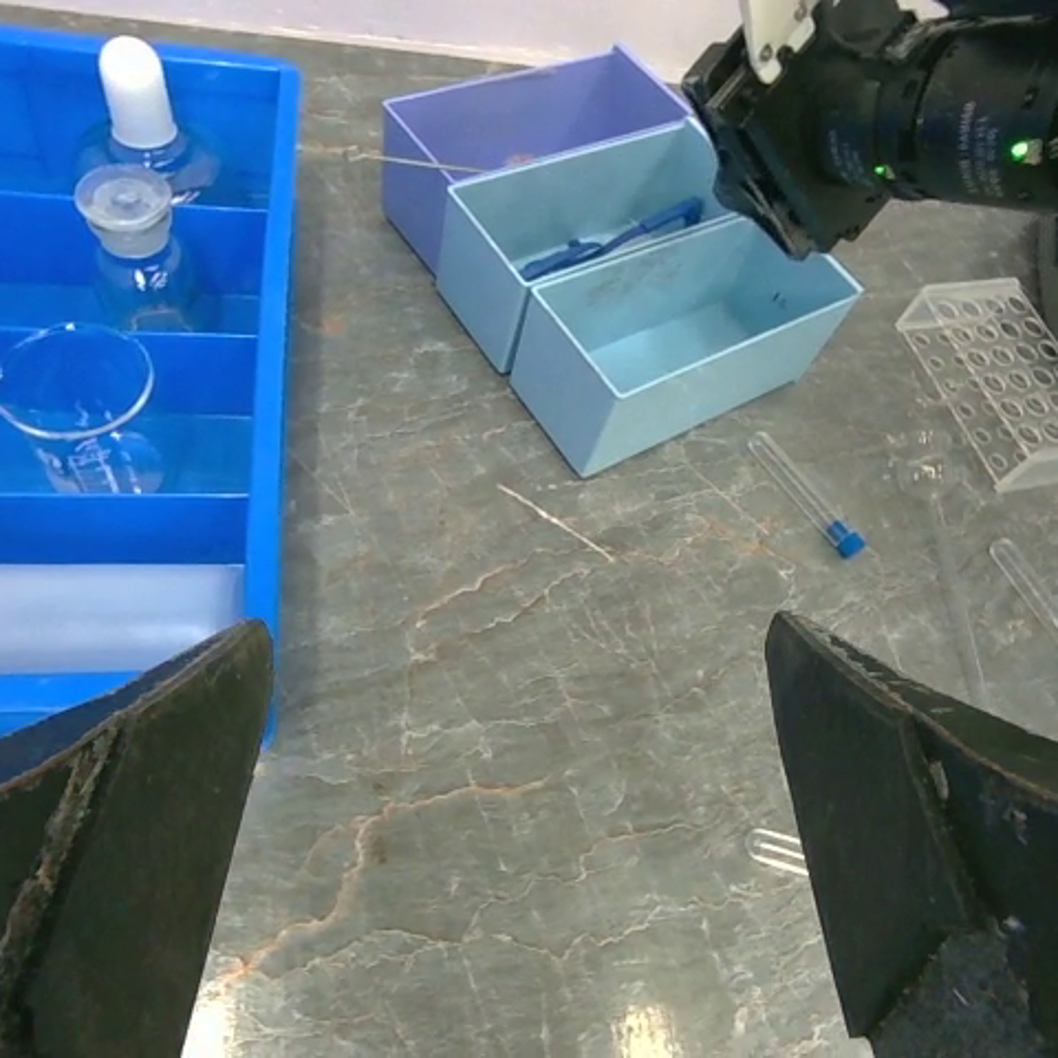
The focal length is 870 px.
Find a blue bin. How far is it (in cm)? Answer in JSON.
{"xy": [655, 340], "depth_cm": 50.5}
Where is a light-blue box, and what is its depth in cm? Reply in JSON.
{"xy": [519, 214], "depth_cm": 48.4}
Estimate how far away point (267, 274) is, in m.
0.369
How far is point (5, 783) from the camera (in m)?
0.081
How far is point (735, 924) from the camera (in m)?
0.353
